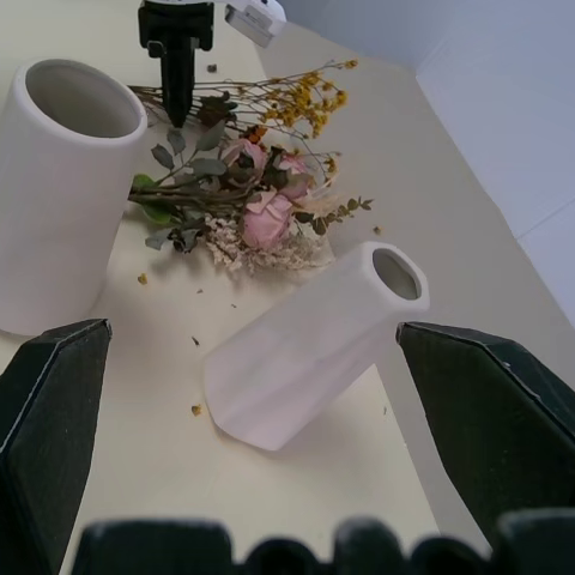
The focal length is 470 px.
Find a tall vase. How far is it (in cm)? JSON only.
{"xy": [54, 185], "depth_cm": 19.7}
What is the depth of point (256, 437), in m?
0.290
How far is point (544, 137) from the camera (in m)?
0.657
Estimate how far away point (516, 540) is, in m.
0.051
